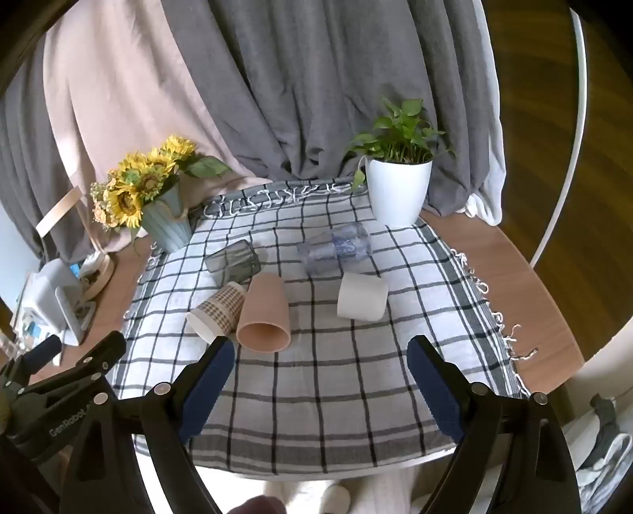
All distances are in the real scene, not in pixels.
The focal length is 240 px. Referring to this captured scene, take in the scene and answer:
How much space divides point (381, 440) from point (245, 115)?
0.64m

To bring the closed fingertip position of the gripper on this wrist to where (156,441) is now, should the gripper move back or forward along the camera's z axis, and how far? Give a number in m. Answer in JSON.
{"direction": "back", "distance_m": 0.085}

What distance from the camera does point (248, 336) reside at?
32.9 cm

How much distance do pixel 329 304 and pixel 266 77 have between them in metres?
0.49

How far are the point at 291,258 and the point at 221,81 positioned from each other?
42.7 cm

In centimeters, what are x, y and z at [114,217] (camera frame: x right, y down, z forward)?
(-42.2, -11.1, 36.0)

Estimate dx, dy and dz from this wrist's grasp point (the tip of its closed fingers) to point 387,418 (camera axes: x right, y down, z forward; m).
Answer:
(0.081, 0.143, 0.123)

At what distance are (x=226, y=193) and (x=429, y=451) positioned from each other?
718 millimetres

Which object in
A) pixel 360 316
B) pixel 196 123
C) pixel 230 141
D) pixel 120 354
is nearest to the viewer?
pixel 120 354

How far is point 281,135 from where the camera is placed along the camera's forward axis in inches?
20.45

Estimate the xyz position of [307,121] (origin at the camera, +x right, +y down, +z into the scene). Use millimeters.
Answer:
(-28, -353, 494)

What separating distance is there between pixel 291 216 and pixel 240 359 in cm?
36.7

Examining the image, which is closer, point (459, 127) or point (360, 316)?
point (360, 316)

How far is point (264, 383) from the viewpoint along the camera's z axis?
0.30m

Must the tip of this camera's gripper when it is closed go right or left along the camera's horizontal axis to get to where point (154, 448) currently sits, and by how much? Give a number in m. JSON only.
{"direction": "left", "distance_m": 0.046}

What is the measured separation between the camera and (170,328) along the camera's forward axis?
382 millimetres

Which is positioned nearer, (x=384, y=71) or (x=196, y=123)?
(x=384, y=71)

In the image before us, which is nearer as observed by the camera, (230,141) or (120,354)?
(120,354)

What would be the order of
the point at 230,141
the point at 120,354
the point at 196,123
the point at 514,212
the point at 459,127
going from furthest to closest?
the point at 230,141
the point at 196,123
the point at 514,212
the point at 459,127
the point at 120,354

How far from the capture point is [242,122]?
46.6cm

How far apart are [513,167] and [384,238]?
1.175 feet

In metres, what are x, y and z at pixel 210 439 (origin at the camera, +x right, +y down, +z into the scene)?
(-0.146, 0.225, 0.246)

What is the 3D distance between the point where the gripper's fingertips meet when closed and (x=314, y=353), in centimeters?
21.6

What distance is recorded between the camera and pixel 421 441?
0.22m

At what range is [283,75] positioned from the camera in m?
0.41

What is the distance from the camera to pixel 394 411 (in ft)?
0.84

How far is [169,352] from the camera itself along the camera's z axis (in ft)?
1.14
